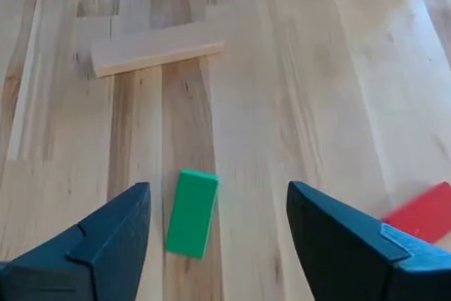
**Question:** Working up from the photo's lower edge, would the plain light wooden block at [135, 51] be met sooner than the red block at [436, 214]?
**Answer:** no

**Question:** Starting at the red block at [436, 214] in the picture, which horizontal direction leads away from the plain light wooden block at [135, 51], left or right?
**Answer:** right

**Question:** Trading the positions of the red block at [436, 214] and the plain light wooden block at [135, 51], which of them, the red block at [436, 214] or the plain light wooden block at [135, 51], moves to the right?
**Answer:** the plain light wooden block

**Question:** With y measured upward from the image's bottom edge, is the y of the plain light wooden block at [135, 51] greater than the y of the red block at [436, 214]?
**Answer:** yes

